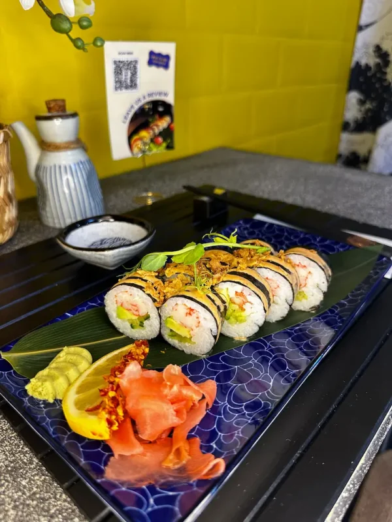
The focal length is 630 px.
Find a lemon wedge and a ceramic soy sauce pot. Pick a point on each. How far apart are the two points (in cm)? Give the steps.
Lemon wedge: at (90, 397), depth ≈ 39.2 cm
Ceramic soy sauce pot: at (60, 168), depth ≈ 59.4 cm
Offset in the image plane ≈ 18.5 cm
Depth offset = 59.4 - 39.2 = 20.2 cm
Total distance = √(offset in the image plane² + depth offset²) = √(18.5² + 20.2²) = 27.4 cm
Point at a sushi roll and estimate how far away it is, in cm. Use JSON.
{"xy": [244, 302], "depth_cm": 45.4}
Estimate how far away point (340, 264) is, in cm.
54.0
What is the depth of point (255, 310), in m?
0.456
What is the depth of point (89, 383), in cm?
40.3
